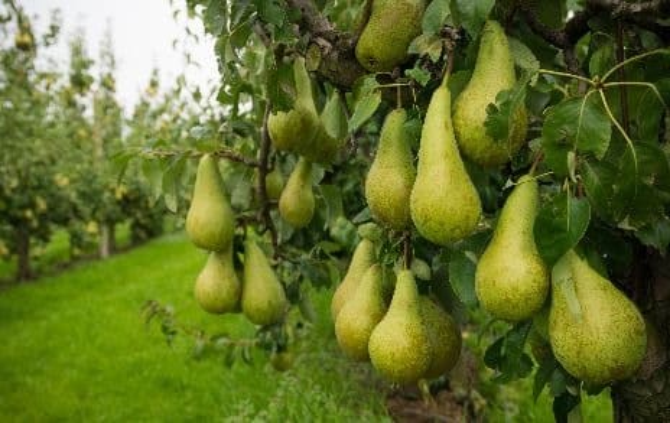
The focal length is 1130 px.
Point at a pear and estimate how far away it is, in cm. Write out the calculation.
Position in the image: (442, 179)
Opposite edges: (445, 77), (446, 243)
Span in pixels = √((446 - 445)² + (243 - 77)²) = 166 px
Real span ≈ 13.1 cm
Depth = focal length × real span / span in pixels = 1130 × 13.1 / 166 = 89.2 cm
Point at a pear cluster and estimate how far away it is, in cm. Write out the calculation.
Position in the image: (221, 259)
Opposite edges: (199, 160), (257, 324)
Span in pixels = √((257 - 199)² + (324 - 160)²) = 174 px
Real span ≈ 21.6 cm
Depth = focal length × real span / span in pixels = 1130 × 21.6 / 174 = 140.3 cm
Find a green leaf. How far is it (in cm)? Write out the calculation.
Position in the image: (560, 225)
Opposite edges: (542, 257), (576, 198)
Span in pixels = √((576 - 542)² + (257 - 198)²) = 68 px
Real span ≈ 5.1 cm
Depth = focal length × real span / span in pixels = 1130 × 5.1 / 68 = 84.8 cm
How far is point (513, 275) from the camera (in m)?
0.866
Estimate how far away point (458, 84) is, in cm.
93.0
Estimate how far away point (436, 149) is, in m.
0.888
